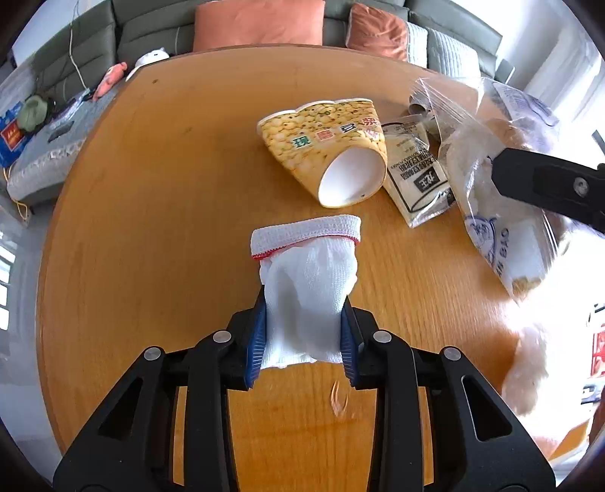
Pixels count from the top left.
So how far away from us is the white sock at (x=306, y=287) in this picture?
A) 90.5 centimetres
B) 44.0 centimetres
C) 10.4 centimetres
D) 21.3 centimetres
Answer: C) 10.4 centimetres
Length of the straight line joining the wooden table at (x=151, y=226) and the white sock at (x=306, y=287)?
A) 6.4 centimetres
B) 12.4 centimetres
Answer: B) 12.4 centimetres
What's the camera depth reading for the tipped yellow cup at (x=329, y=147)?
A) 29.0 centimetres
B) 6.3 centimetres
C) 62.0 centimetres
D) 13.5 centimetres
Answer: D) 13.5 centimetres
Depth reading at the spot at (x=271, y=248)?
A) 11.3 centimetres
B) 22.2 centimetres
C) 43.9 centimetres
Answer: A) 11.3 centimetres
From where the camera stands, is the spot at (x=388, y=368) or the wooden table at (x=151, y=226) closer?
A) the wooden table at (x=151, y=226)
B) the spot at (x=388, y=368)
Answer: B) the spot at (x=388, y=368)
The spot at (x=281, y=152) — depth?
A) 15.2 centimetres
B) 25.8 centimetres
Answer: A) 15.2 centimetres
